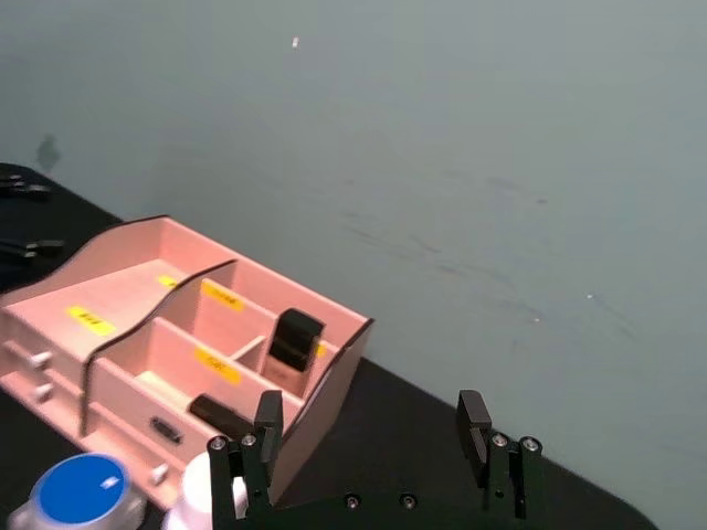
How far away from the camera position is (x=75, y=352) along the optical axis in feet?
1.156

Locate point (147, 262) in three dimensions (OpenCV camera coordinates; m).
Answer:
(-0.238, -0.004, 0.507)

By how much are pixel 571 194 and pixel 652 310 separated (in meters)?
0.152

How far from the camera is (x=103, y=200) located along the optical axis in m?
0.789

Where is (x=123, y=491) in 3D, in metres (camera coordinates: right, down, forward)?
(-0.153, 0.153, 0.290)

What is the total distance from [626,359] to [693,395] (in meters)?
0.073

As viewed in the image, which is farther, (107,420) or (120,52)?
(120,52)

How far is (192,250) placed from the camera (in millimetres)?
498

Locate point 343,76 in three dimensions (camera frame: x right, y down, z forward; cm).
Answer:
(-1.0, -23.5, 53.9)

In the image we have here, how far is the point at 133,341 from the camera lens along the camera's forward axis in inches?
14.73

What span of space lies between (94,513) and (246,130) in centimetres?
49.3

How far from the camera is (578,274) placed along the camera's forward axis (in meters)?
0.485

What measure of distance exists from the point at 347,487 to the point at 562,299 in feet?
1.029

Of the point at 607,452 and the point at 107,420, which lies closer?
the point at 107,420

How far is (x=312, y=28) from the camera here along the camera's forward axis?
539mm

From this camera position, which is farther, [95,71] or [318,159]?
[95,71]

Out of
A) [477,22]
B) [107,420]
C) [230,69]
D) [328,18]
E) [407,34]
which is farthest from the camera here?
[230,69]

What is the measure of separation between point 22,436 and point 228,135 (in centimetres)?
44.3

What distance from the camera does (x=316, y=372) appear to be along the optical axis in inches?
15.80

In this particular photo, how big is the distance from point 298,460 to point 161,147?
1.782 feet

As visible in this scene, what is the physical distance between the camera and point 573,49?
43.0 cm

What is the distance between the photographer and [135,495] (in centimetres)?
31.4

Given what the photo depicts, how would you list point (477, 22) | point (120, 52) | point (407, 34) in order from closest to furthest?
point (477, 22) → point (407, 34) → point (120, 52)
